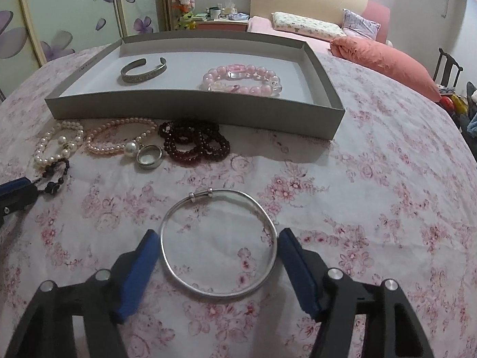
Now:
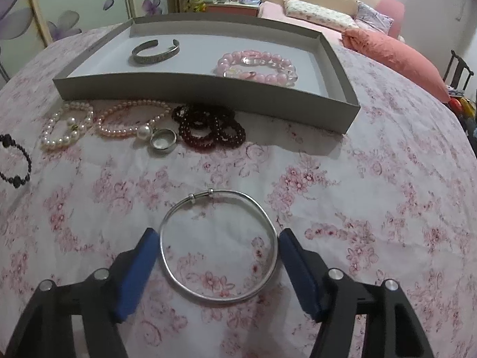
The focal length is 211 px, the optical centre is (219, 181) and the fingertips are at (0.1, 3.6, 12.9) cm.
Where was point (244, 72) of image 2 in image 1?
[228, 86]
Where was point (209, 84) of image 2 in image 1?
[194, 99]
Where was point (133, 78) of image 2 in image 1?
[122, 97]
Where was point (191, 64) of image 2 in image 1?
[178, 81]
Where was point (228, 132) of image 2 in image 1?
[212, 145]
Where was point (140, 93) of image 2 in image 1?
[128, 111]
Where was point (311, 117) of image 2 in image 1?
[296, 125]
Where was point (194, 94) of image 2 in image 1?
[180, 110]
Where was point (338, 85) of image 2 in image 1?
[323, 92]
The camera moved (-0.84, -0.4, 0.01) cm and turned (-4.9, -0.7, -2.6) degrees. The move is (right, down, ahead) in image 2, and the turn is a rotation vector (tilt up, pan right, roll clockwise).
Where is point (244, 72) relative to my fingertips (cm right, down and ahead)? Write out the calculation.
Same point in image 1: (228, 86)
Lens distortion: too large to triangulate
Estimated depth ≈ 18.4 cm
Right of the camera ≈ 2.4 cm
Down from the camera ≈ -10.6 cm
From the fingertips = (right, down, depth) - fingertips = (2.4, -10.6, 18.4) - (0.1, 3.6, 12.9) = (2.3, -14.2, 5.5) cm
Between the fingers? no
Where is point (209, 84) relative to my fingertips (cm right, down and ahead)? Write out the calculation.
Same point in image 1: (194, 99)
Lens distortion: small
With the camera's turn undone = (194, 99) rotated by (4.9, 0.7, 2.6) degrees = (200, 77)
Shift in x = 200 - 209 = -9 px, too small to triangulate
Estimated depth ≈ 15.4 cm
Right of the camera ≈ -0.8 cm
Down from the camera ≈ -7.7 cm
From the fingertips = (right, down, depth) - fingertips = (-0.8, -7.7, 15.4) - (0.1, 3.6, 12.9) = (-0.9, -11.3, 2.5) cm
Between the fingers? no
